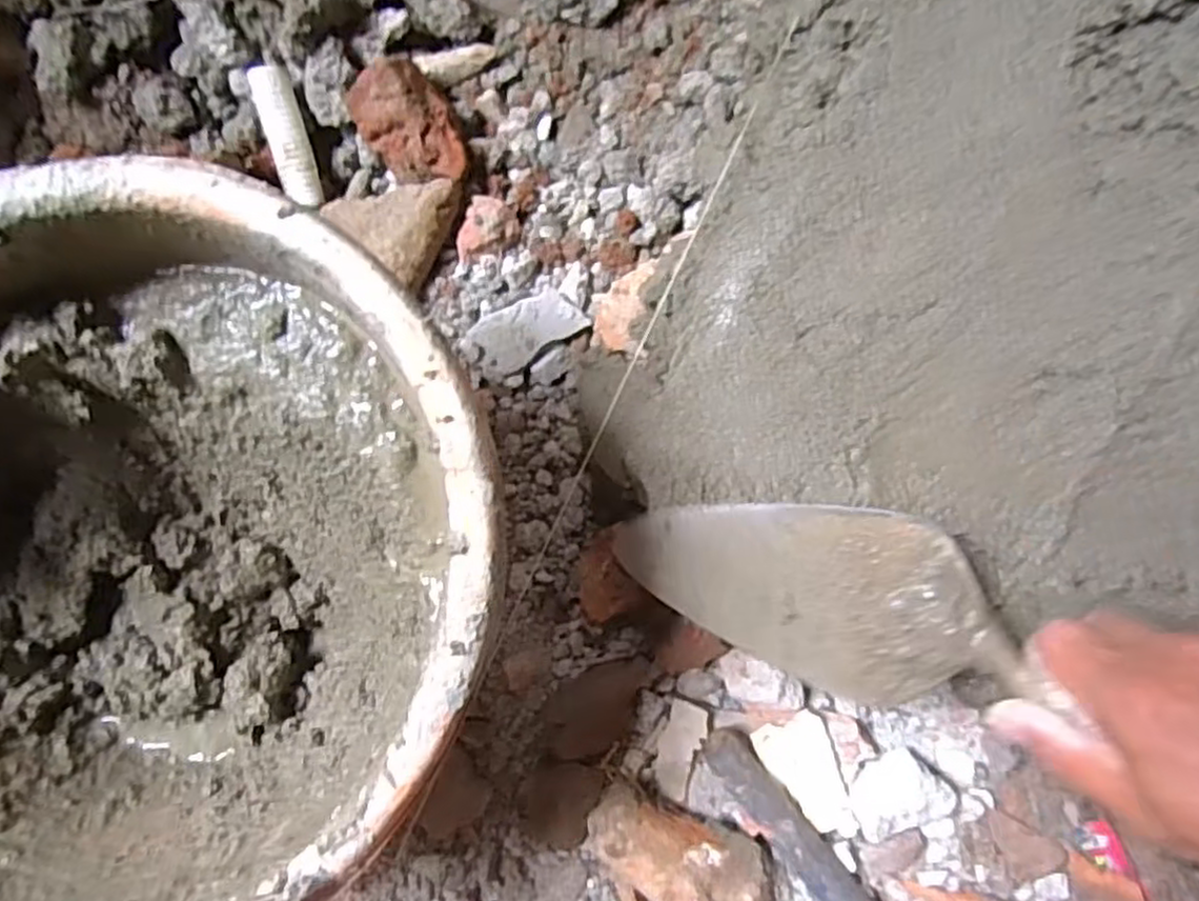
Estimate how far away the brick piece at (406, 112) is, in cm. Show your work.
Opposite edges: (366, 67), (462, 181)
True size ≈ 7.8 cm
Apparent size = √((462 − 366)² + (181 − 67)²) = 149 px
Focal length ≈ 750 px
Depth = focal length × true size / apparent size = 750 × 7.8 / 149 = 39.3 cm
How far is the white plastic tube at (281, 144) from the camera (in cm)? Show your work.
Opposite edges: (263, 65), (310, 207)
True size ≈ 7.9 cm
Apparent size = √((310 − 263)² + (207 − 65)²) = 150 px
Depth = focal length × true size / apparent size = 750 × 7.9 / 150 = 39.5 cm
